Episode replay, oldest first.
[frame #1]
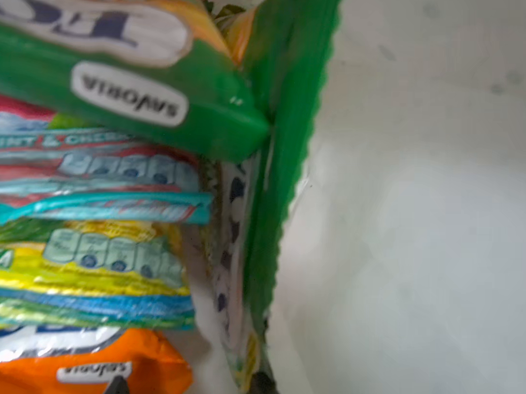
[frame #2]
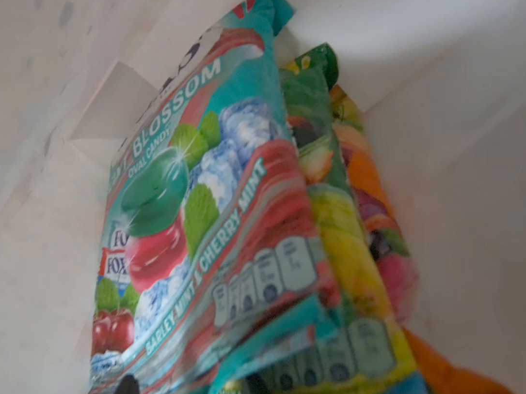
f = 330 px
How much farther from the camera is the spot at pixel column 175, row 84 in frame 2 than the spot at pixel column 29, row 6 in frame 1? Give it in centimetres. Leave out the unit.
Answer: 7.2
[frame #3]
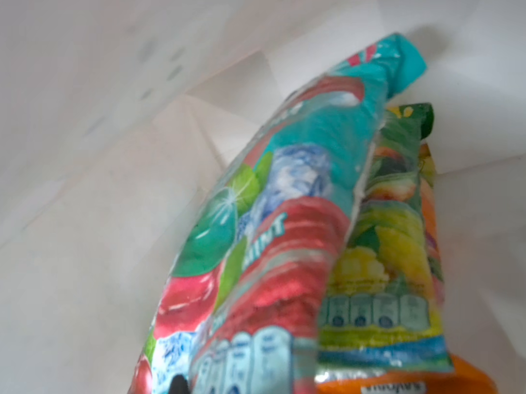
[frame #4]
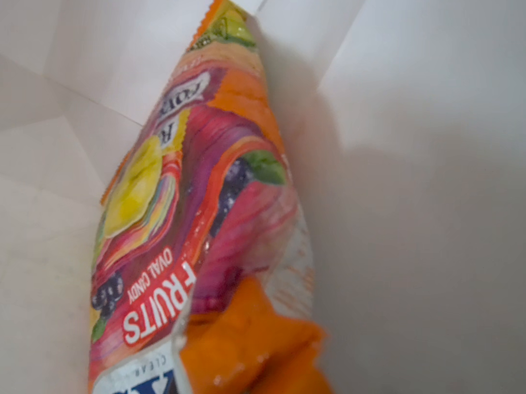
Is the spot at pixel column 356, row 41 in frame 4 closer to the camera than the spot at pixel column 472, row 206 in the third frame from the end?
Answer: Yes
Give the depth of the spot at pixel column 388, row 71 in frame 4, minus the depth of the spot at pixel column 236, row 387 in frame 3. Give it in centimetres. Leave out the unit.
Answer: 3.4
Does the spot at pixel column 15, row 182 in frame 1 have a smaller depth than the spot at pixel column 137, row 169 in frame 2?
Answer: Yes
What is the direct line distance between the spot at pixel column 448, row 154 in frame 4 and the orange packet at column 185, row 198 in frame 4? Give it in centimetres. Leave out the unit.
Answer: 7.1
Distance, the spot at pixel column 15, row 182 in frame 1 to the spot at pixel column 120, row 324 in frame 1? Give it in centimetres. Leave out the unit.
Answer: 5.1
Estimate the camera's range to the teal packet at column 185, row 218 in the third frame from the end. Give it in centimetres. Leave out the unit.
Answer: 11.3
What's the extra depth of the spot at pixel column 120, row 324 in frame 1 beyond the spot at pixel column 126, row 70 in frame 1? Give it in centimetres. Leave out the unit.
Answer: 2.7
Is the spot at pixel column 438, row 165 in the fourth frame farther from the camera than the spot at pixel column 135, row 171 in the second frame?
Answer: No
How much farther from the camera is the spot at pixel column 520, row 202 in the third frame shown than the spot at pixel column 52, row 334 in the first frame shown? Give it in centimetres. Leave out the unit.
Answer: 11.1
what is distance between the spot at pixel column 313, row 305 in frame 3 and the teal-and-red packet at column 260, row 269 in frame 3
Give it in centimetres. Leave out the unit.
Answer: 1.5
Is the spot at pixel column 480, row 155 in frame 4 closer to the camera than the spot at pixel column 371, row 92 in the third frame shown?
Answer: Yes
